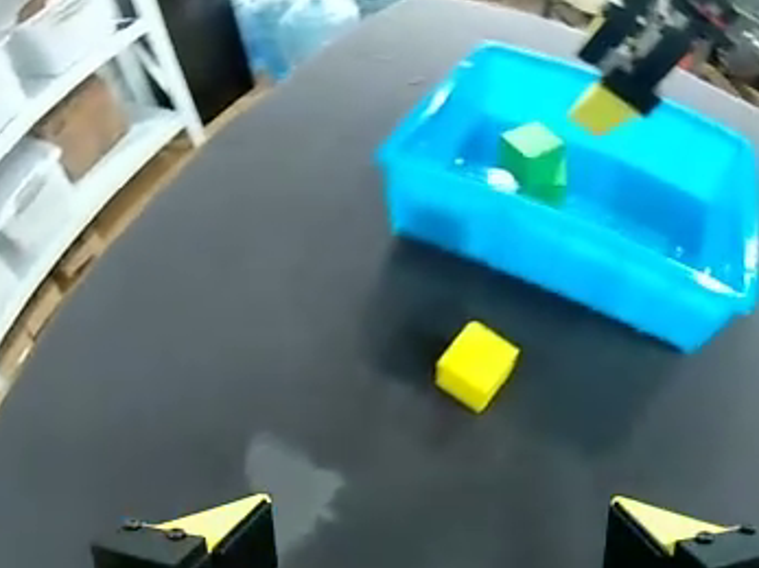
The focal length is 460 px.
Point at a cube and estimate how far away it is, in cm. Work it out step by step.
Location: (477, 363)
Edge pixels: (446, 345), (503, 386)
Size in the image = √((503 − 446)² + (386 − 345)²) = 70 px
True size ≈ 3.6 cm
Depth = focal length × true size / size in the image = 460 × 3.6 / 70 = 23.7 cm
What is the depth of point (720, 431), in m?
0.25
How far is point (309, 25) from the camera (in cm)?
122.7
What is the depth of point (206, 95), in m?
1.34
